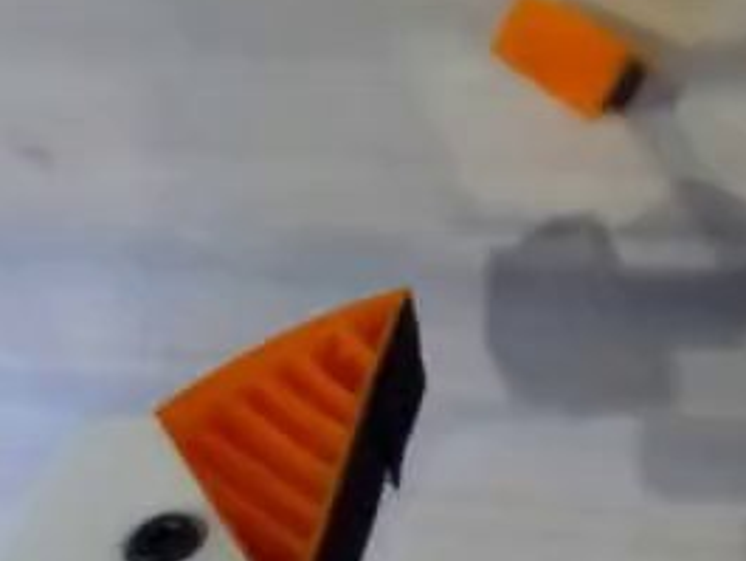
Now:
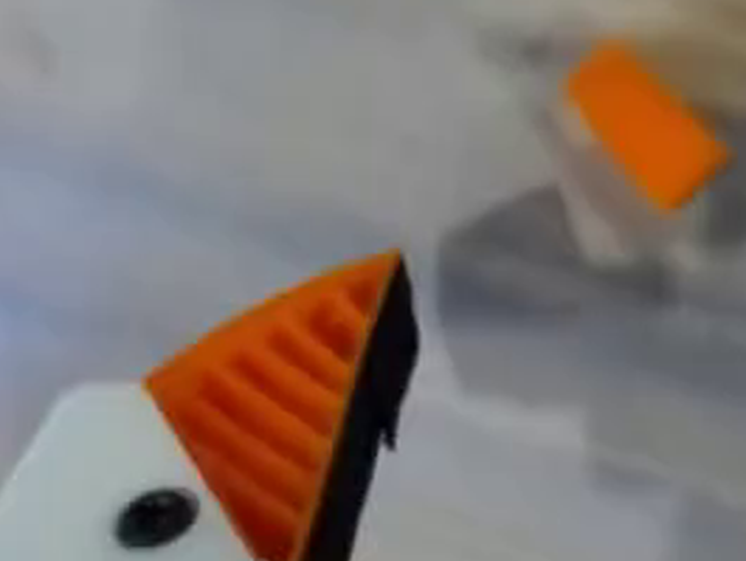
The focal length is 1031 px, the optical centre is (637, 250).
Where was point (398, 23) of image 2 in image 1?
[352, 52]
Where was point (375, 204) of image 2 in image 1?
[376, 224]
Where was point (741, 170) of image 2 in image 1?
[705, 99]
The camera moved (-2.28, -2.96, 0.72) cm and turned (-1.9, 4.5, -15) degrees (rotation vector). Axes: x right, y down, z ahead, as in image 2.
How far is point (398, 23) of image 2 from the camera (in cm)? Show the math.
Same point in image 1: (352, 52)
Lens distortion: small
Corrected for the turn = (352, 52) rotated by (1.9, -4.5, 15) degrees = (329, -68)
Shift in y = -68 - 23 = -91 px
Pixels from centre = -68 - 250 = -318 px
Depth = (focal length * move down - pixels from centre * move ahead) / shift = (1031 * (-2.96) - (-318) * 0.72) / (-91) = (-3051.76 - (-228.96)) / (-91) = -2822.8 / (-91) = 31.0 cm
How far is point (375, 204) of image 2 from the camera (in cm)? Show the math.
Same point in image 1: (376, 224)
Lens distortion: small
Corrected for the turn = (376, 224) rotated by (1.9, -4.5, 15) degrees = (309, 110)
Shift in y = 110 - 204 = -94 px
Pixels from centre = 110 - 250 = -140 px
Depth = (focal length * move down - pixels from centre * move ahead) / shift = (1031 * (-2.96) - (-140) * 0.72) / (-94) = (-3051.76 - (-100.8)) / (-94) = -2950.96 / (-94) = 31.4 cm
